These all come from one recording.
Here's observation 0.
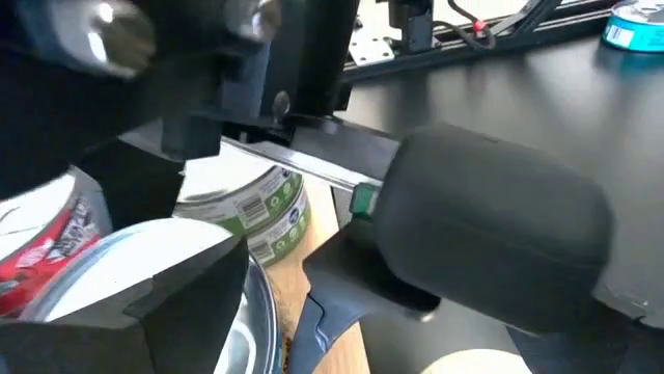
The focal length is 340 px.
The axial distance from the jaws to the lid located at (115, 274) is 11 mm.
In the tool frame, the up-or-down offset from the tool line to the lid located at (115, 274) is 18 mm down.
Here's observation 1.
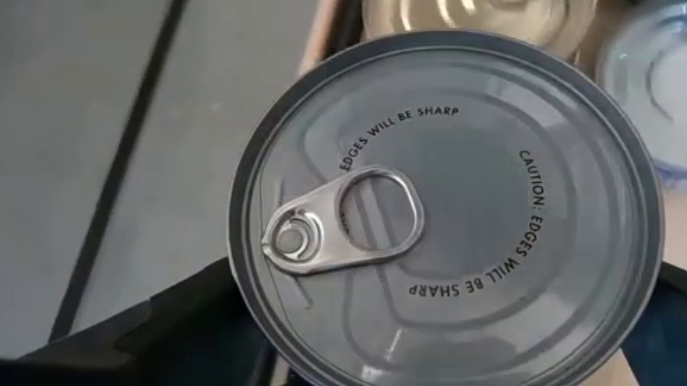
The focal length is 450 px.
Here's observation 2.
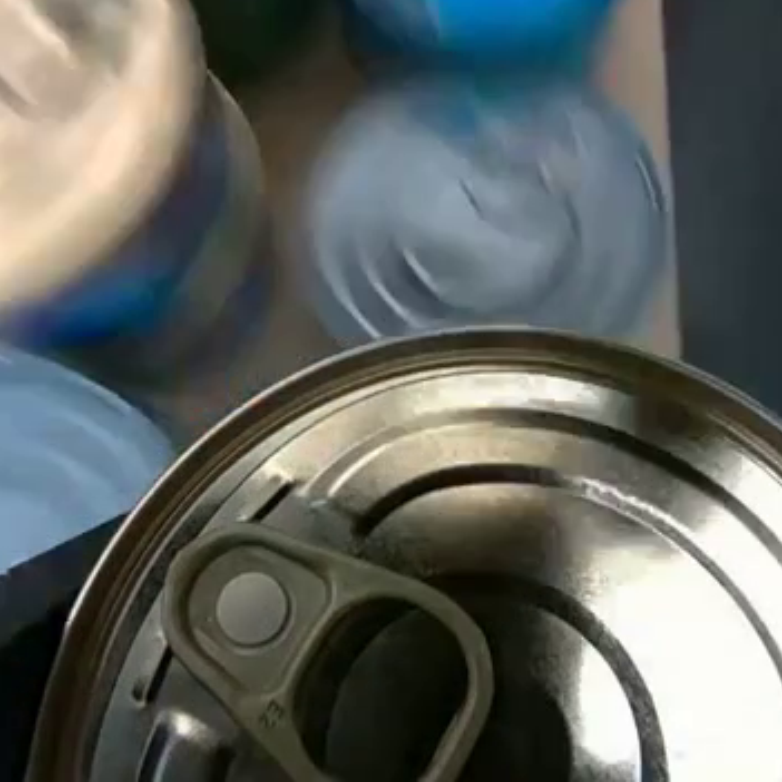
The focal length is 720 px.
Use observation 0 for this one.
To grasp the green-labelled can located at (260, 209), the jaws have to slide left.
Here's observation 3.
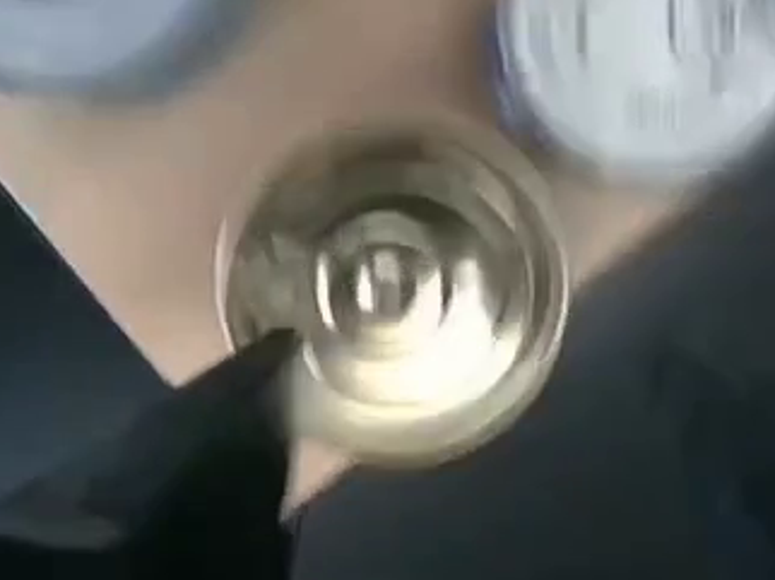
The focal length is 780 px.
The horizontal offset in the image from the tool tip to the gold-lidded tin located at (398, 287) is 12 mm left.
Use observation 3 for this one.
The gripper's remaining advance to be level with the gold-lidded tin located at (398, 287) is 74 mm.
